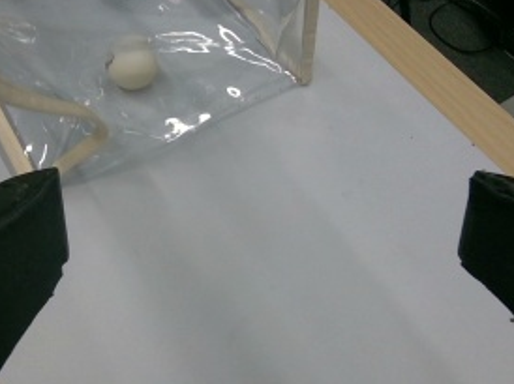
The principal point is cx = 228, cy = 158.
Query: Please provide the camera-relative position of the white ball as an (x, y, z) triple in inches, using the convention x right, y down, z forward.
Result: (-3.0, -2.9, 13.1)
